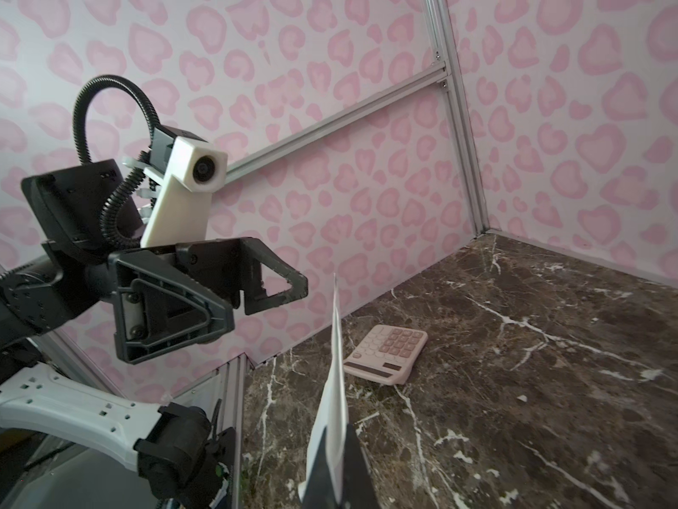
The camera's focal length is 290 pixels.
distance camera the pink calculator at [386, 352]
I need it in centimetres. 51.1
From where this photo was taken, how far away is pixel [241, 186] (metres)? 0.639
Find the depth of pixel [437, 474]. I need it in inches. 13.6
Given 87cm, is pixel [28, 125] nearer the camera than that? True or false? True.
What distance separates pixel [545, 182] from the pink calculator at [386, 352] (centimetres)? 46.2
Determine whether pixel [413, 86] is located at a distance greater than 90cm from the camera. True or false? False.
